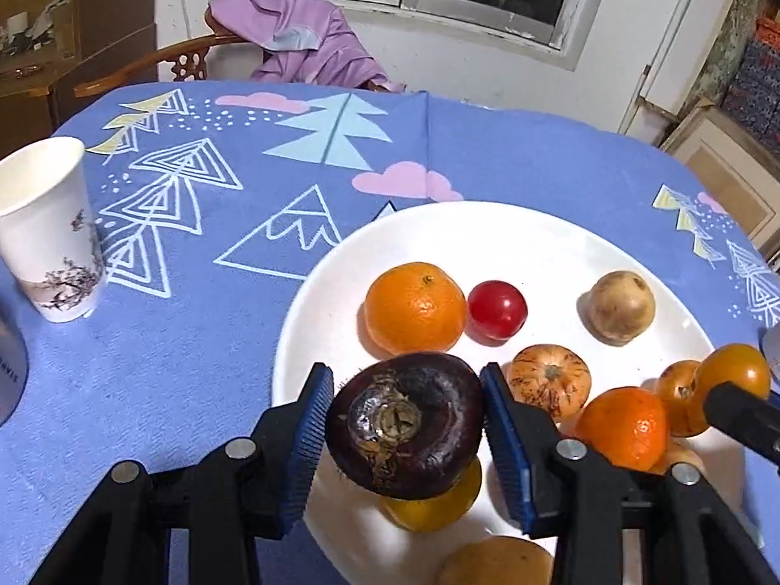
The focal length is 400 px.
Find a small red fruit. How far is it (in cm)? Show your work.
Pixel: (498, 309)
Edges: (483, 336), (509, 283)
Span in pixels = √((509 − 483)² + (336 − 283)²) = 59 px
Real span ≈ 3.0 cm
Distance = focal length × real span ÷ span in pixels = 400 × 3.0 ÷ 59 = 20.3 cm
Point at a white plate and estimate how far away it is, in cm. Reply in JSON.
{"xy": [552, 259], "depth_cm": 25.3}
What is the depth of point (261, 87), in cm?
38.7
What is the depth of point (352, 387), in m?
0.106
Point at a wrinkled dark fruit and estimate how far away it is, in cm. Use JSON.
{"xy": [404, 426], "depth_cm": 9.8}
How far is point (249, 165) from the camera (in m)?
0.283
